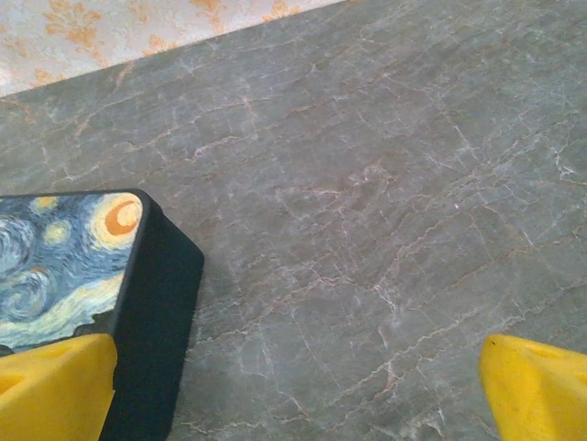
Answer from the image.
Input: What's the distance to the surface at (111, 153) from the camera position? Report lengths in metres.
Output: About 0.318 m.
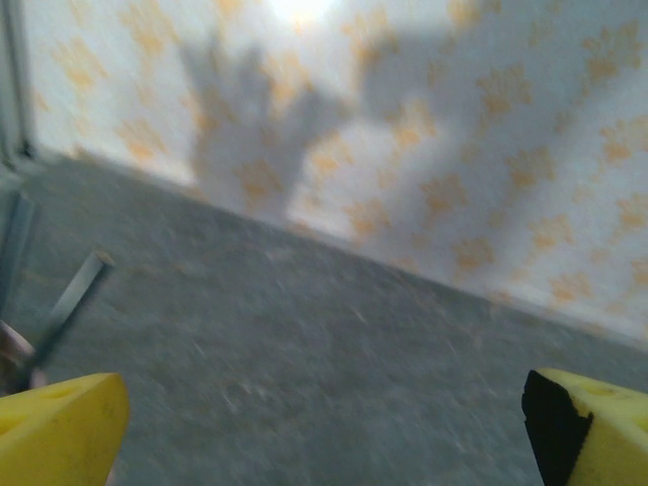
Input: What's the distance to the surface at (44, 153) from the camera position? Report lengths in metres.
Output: About 0.470 m.
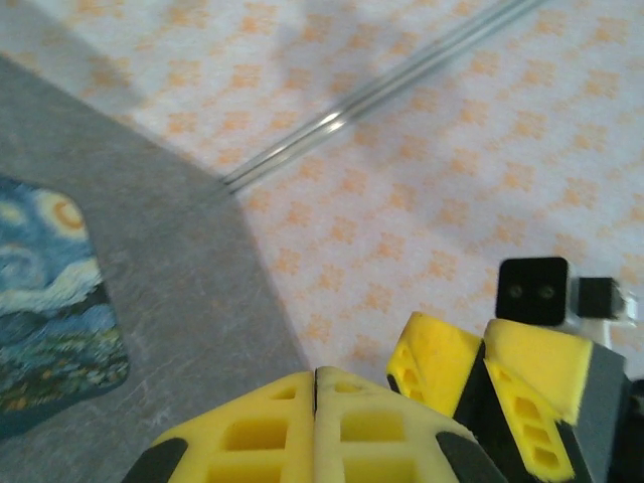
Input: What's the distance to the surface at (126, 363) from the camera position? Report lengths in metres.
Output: About 0.228 m.
